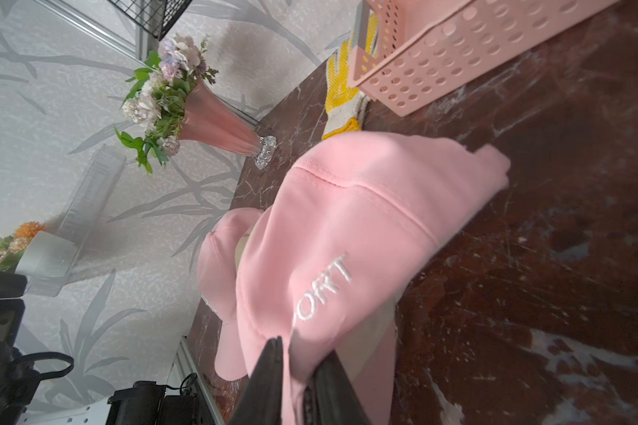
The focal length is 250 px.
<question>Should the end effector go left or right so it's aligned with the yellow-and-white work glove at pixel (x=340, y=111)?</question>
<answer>Easy: right.</answer>
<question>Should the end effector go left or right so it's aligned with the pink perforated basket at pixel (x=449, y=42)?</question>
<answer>Easy: right.</answer>
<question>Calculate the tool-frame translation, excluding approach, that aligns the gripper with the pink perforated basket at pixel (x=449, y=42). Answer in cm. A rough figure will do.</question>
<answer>Go 13 centimeters right and 11 centimeters up.</answer>
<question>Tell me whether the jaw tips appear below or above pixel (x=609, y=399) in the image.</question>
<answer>In the image, the jaw tips are above pixel (x=609, y=399).</answer>
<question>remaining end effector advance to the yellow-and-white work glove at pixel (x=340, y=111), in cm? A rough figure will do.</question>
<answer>Close to 37 centimeters.</answer>
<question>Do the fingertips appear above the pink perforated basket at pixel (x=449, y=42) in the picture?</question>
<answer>No.</answer>
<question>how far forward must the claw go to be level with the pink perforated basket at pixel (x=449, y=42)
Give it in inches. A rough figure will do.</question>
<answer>About 8 inches.</answer>
